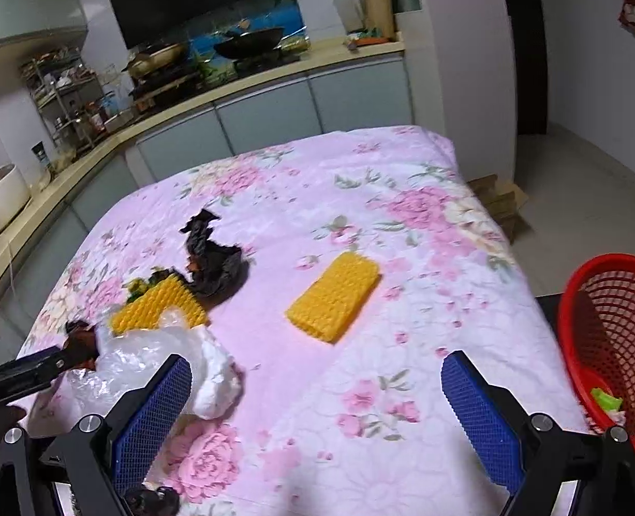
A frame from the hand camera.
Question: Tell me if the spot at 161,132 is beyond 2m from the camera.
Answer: No.

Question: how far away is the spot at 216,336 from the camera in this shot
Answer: Its depth is about 0.265m.

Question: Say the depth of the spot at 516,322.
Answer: That's 0.195m.

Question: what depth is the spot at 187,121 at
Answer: 1.082m or so.

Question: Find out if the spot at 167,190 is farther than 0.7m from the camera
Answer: No.

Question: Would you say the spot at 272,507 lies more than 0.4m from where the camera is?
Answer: No.

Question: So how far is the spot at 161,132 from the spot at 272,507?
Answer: My estimate is 1.287m.

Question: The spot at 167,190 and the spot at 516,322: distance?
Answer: It's about 0.568m.

